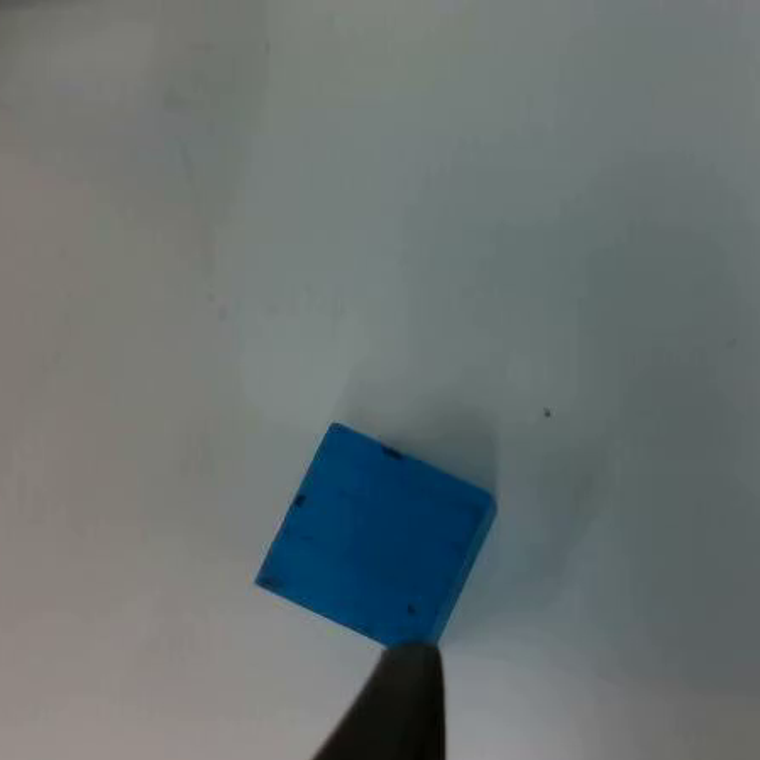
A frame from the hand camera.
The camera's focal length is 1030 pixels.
**Tell me how wide the blue block is. (Unit: centimeters) Tell me briefly.**
About 5.2 centimetres, judging by the image.

**Checking: how far is the blue block from my camera right now? (Unit: centimeters) Tell me briefly.**
Close to 28.0 centimetres.

